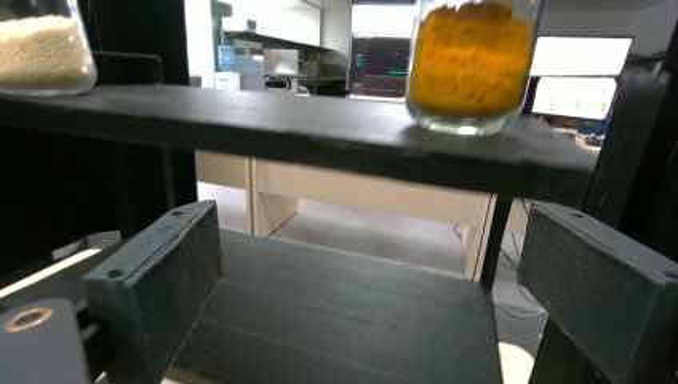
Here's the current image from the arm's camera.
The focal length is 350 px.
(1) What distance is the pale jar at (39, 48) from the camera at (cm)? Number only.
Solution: 22.4
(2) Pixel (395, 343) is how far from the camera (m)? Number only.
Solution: 0.247
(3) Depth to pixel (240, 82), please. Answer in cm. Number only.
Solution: 415.9
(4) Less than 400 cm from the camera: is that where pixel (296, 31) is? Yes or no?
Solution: no
